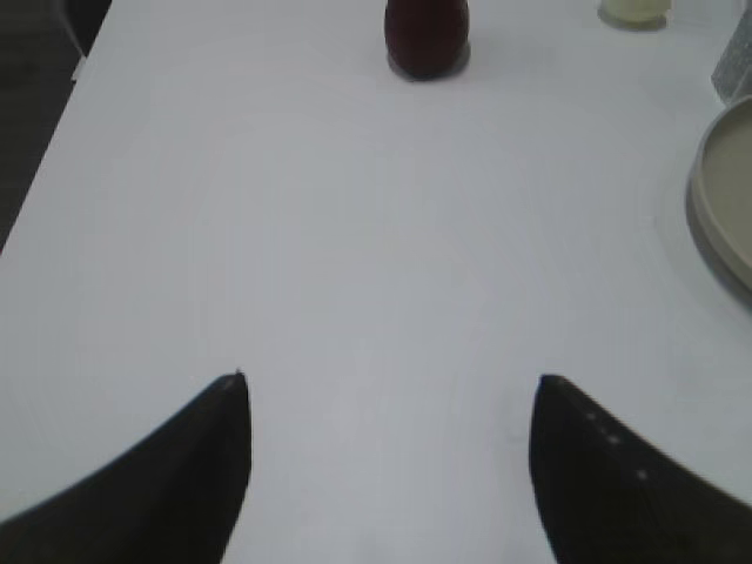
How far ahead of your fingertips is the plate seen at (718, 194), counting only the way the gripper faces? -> 29 centimeters
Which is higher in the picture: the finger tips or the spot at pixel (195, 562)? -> The finger tips
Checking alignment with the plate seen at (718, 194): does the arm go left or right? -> Right
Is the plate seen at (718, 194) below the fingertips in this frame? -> No
